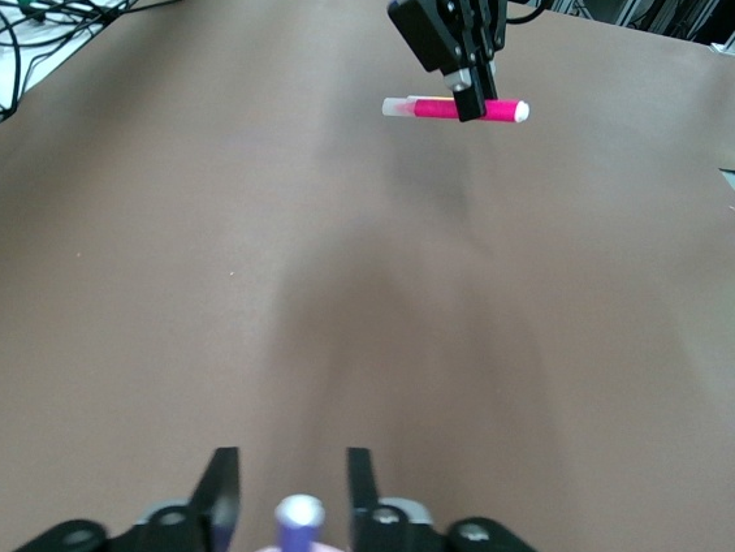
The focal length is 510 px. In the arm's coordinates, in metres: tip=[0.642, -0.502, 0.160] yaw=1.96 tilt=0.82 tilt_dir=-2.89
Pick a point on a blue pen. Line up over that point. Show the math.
Blue pen: pixel (299, 514)
Spot straight below the gripper: (282, 515)
Offset right in the picture ≈ 0.007 m
Offset up in the picture ≈ 0.000 m
Picture right, in the arm's axes = (cos(yaw), sin(yaw)) = (cos(1.96), sin(1.96)) = (-0.379, 0.925)
Picture up, in the arm's axes = (-sin(yaw), cos(yaw)) = (-0.925, -0.379)
Move = offset right × picture right + offset up × picture up = 0.007 × (-0.379, 0.925) + 0.000 × (-0.925, -0.379) = (-0.003, 0.006) m
Goal = tip + move = (0.642, -0.502) + (-0.003, 0.006) = (0.639, -0.496) m
Length of the move = √((-0.003)² + 0.006²) = 0.007 m
Lined up to begin with (within 0.02 m)? 0.007 < 0.02, so yes
